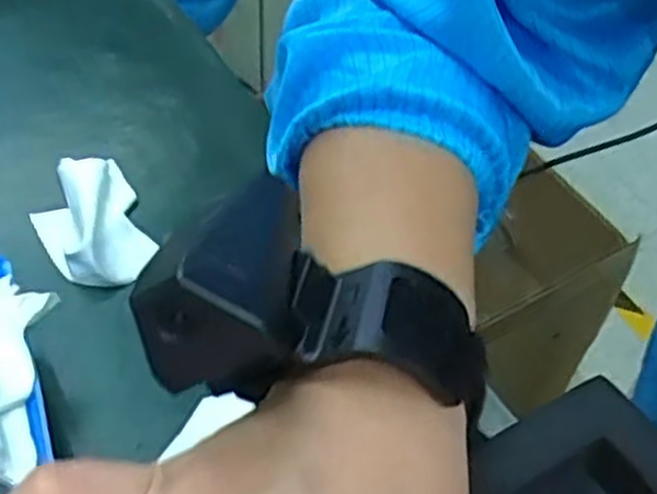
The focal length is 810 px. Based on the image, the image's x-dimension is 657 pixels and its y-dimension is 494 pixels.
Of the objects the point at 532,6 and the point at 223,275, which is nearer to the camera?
the point at 223,275

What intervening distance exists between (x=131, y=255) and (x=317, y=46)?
0.651 feet

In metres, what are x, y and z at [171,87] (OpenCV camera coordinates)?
(-0.106, -0.108, 0.558)

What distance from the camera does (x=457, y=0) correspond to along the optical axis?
10.50 inches

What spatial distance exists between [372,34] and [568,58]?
0.240 ft

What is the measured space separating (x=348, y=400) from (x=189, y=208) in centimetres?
29.4

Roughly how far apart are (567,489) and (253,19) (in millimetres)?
1065

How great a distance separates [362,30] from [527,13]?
0.185ft

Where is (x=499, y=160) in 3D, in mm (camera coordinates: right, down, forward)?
(61, -31, 286)

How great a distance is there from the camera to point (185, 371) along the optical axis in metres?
0.198

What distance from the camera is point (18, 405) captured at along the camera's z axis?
329mm

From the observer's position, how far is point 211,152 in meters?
0.526

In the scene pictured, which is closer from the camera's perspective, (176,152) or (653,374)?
(176,152)

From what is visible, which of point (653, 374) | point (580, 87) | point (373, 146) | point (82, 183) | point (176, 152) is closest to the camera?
point (373, 146)

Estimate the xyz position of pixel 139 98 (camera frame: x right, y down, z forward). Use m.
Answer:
(-0.123, -0.097, 0.537)

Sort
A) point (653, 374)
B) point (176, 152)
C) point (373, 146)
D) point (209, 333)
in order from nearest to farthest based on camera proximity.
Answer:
1. point (209, 333)
2. point (373, 146)
3. point (176, 152)
4. point (653, 374)

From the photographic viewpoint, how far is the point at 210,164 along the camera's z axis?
1.699 feet

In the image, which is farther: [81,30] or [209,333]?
[81,30]

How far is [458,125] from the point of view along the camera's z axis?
273mm

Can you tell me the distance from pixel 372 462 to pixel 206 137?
375mm

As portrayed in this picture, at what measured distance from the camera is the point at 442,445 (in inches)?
8.09

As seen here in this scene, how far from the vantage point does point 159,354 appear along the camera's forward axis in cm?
19.4

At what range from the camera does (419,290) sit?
0.220 meters
